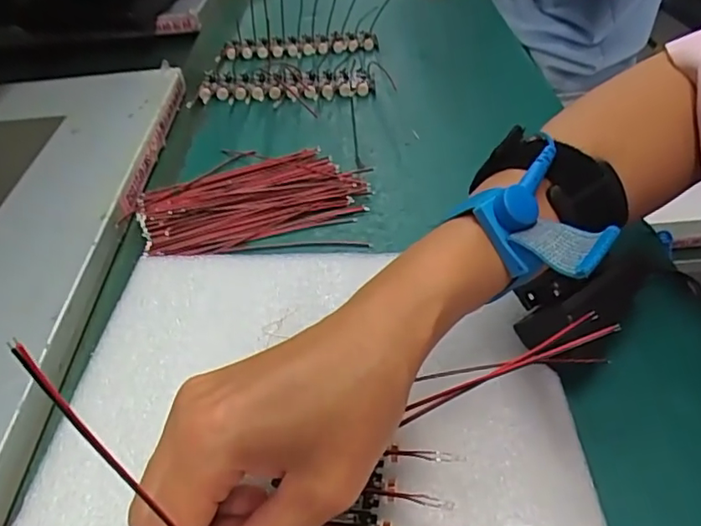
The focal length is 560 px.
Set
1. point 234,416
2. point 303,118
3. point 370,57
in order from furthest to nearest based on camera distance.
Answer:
point 370,57
point 303,118
point 234,416

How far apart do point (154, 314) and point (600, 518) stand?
8.77 inches

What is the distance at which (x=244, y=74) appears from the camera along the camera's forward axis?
542mm

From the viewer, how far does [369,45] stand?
1.965 ft

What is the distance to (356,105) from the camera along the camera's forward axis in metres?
0.489

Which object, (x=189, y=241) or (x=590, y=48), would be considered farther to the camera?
(x=590, y=48)

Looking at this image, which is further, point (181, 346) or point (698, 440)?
point (181, 346)

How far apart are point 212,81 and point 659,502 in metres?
0.483

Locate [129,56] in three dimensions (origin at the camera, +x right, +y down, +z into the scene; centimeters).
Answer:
(-26.9, -25.1, 68.4)

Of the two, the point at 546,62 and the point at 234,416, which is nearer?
the point at 234,416

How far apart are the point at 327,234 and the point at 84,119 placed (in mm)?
249

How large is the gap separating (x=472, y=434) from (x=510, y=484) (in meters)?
0.024

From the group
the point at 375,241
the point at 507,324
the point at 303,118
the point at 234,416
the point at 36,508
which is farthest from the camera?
the point at 303,118

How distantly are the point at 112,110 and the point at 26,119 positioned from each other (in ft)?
0.243

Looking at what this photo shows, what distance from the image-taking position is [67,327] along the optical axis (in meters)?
0.287

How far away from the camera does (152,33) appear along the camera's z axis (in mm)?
685

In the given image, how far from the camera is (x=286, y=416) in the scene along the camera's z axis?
0.164m

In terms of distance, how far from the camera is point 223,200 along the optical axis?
1.232 feet

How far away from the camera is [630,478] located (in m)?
0.220

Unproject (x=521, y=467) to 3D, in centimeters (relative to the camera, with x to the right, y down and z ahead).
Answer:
(6.7, 8.0, 22.0)

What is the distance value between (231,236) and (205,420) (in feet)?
0.690

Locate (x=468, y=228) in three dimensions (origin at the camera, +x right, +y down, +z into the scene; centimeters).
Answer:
(4.5, -1.3, 21.4)

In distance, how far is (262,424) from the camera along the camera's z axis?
6.35 inches
